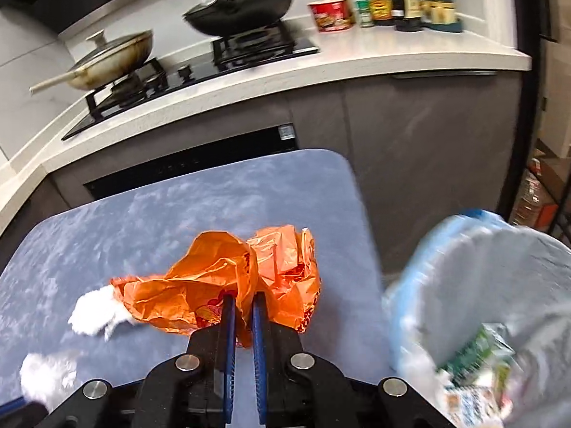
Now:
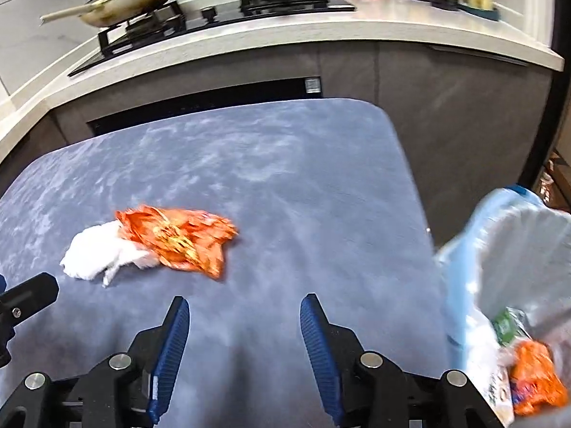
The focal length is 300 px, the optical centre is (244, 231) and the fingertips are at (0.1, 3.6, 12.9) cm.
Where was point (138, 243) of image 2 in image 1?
[129, 306]
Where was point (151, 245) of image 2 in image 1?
[139, 308]
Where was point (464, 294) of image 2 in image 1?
[401, 329]
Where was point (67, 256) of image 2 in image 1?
[73, 315]
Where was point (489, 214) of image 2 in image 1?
[435, 247]
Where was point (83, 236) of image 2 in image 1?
[85, 298]
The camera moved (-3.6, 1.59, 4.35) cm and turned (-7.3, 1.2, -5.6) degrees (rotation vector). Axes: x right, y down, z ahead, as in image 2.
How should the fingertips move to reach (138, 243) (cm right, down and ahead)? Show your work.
In image 1: (129, 306)
Lens distortion: too large to triangulate
Estimated depth ≈ 21.9 cm
Right of the camera ≈ -8.0 cm
Down from the camera ≈ 0.9 cm
Offset = (right, down, depth) - fingertips = (-8.0, 0.9, 21.9) - (0.1, 3.6, 12.9) = (-8.1, -2.7, 9.0) cm
Is that point where the fingertips would close? no
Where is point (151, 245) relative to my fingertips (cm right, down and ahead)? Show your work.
In image 1: (139, 308)
Lens distortion: too large to triangulate
Estimated depth ≈ 21.4 cm
Right of the camera ≈ -6.8 cm
Down from the camera ≈ 1.0 cm
Offset = (right, down, depth) - fingertips = (-6.8, 1.0, 21.4) - (0.1, 3.6, 12.9) = (-6.9, -2.6, 8.5) cm
Is that point where the fingertips would close? no
